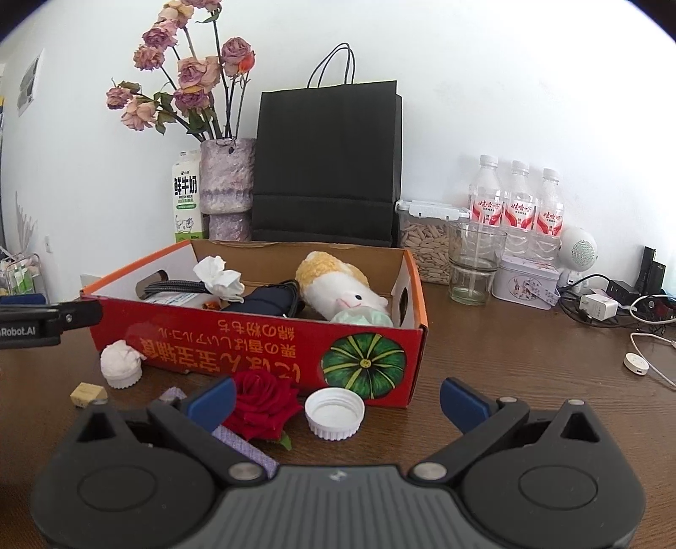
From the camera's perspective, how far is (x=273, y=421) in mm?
186

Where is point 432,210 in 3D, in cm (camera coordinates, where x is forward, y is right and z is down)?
(44.8, 14.2, -14.4)

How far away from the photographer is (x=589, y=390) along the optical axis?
23.5cm

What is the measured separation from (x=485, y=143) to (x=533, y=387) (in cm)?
45.2

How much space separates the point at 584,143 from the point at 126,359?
776 millimetres

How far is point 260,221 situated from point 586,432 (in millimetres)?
560

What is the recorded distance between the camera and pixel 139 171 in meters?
0.726

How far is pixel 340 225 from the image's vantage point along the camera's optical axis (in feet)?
1.668

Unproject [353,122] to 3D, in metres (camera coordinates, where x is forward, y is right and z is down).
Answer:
(0.439, 0.023, -0.290)

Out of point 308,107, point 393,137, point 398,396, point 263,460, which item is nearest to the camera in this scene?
point 263,460

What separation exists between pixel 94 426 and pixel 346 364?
172mm

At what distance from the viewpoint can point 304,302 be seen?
13.21 inches

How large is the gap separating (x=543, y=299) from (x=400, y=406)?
0.338 meters

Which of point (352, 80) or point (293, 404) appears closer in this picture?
point (293, 404)

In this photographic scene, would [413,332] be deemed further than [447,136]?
No

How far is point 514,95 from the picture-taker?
1.381 ft

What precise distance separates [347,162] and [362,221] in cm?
10.0

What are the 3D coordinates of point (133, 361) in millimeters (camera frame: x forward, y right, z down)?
(235, -184, 50)

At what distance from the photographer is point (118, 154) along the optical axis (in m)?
0.726

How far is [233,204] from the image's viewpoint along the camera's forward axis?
547 millimetres

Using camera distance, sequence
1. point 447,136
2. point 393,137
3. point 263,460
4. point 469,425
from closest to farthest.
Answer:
point 469,425 < point 263,460 < point 393,137 < point 447,136

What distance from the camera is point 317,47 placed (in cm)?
48.5
